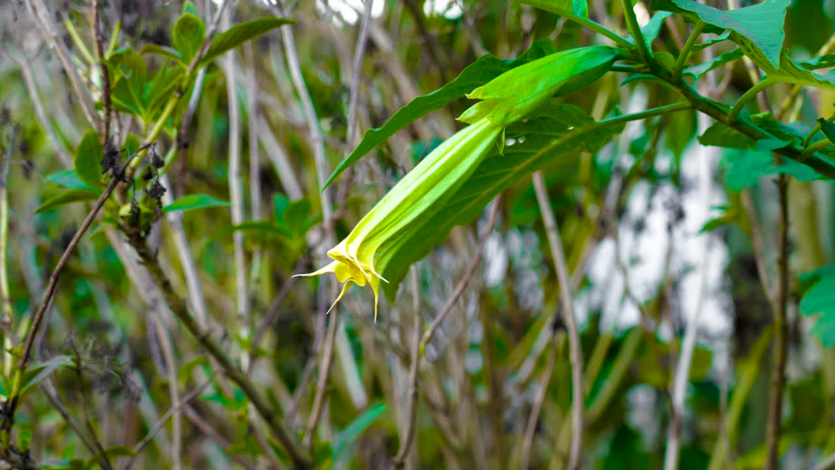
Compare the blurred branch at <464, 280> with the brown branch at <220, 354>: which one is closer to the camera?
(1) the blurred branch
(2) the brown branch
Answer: (2)
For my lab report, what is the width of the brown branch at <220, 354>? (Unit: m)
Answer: 0.008 m.
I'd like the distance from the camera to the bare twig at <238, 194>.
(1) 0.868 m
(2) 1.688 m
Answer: (1)
